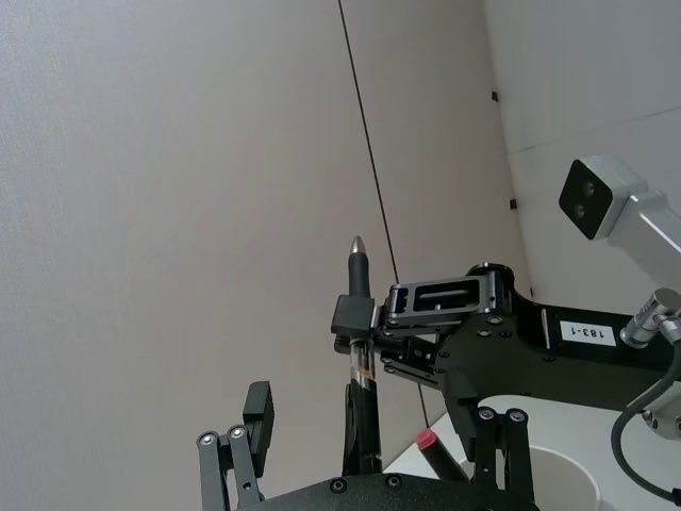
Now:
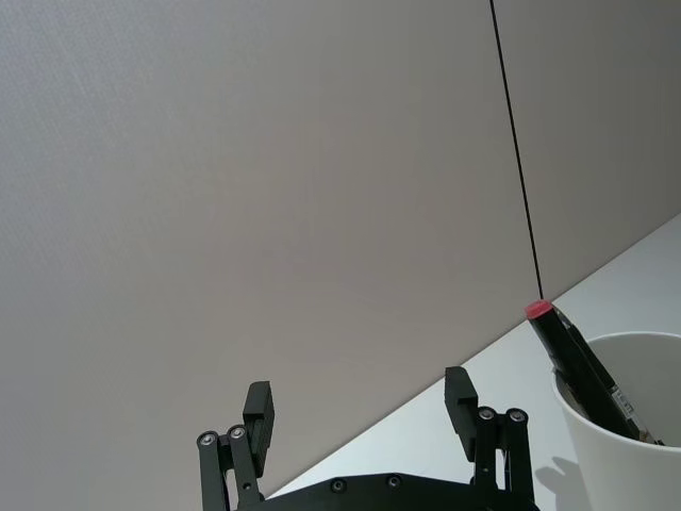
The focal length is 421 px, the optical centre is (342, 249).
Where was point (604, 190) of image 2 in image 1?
hidden
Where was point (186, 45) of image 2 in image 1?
[127, 192]
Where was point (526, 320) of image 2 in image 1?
[414, 443]
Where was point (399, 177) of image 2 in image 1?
[305, 311]
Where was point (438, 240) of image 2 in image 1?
[338, 368]
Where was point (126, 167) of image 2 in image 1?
[48, 299]
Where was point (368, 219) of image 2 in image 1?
[277, 350]
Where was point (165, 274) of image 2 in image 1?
[71, 410]
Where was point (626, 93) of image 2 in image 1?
[474, 247]
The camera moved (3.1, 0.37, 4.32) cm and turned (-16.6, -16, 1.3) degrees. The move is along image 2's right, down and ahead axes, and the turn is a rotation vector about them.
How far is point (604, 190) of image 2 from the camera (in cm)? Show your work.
Same point in image 1: hidden, so can't triangulate
Depth ≈ 52.4 cm
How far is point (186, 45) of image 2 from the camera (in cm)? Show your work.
Same point in image 1: (127, 192)
Lens distortion: small
Without the rotation = (127, 192) rotated by (16.6, 16, -1.3) degrees = (247, 75)
Parallax in x = 247 - 186 = 61 px
Pixels from centre = 247 - 342 = -95 px
Depth = (focal length × move right - pixels from centre × move ahead) / parallax = (421 × 3.1 - (-95) × 4.32) / 61 = (1305.1 - (-410.4)) / 61 = 1715.5 / 61 = 28.1 cm
